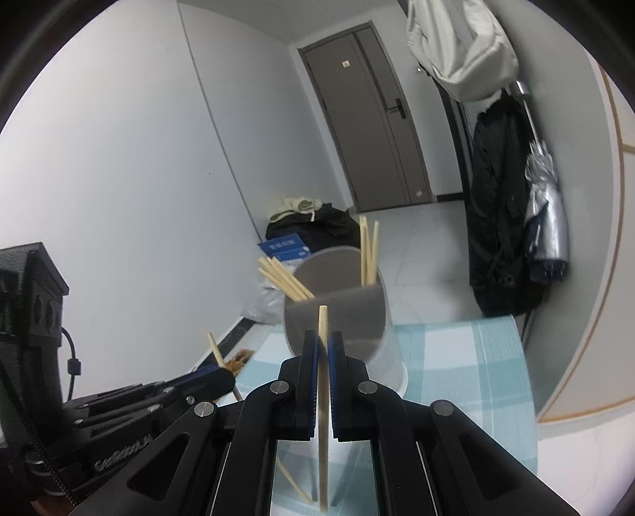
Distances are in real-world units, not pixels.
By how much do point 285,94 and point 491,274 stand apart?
219.8 centimetres

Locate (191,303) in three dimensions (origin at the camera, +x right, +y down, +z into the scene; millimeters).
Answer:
(-622, 133, 1026)

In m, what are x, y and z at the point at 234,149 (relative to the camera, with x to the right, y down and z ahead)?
(-0.542, -0.758, 1.269)

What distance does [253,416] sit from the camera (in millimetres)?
63

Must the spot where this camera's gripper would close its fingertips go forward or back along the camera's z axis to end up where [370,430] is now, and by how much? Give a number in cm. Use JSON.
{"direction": "back", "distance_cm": 6.4}

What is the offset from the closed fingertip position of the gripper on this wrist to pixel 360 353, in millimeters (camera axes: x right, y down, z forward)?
(33, 36, 87)

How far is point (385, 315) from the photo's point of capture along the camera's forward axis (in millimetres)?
219

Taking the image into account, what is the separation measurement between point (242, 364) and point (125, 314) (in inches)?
21.30

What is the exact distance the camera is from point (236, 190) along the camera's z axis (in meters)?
1.30

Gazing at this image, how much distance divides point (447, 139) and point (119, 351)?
275.5 cm

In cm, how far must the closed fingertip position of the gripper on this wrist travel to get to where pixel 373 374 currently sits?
11.0

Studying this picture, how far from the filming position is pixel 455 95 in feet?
0.94

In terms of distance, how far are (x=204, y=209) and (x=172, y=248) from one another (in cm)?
27.6

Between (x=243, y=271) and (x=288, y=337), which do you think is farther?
(x=243, y=271)

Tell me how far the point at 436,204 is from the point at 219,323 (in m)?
2.14

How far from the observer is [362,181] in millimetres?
2438

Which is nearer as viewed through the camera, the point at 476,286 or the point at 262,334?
the point at 476,286

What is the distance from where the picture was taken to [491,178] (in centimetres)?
31.1

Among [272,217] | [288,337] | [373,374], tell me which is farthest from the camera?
[272,217]

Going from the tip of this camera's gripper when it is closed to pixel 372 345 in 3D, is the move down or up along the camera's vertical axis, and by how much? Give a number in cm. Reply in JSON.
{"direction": "down", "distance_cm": 2.8}

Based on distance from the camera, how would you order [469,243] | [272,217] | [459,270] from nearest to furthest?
[469,243] → [459,270] → [272,217]

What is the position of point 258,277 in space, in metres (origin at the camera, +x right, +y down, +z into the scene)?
(-0.388, 0.013, 1.416)

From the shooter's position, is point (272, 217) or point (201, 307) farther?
point (272, 217)

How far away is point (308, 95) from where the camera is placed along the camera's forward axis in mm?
2040

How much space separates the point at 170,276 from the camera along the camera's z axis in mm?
939

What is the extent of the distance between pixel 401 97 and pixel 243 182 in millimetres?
1691

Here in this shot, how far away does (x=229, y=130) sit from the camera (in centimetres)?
122.7
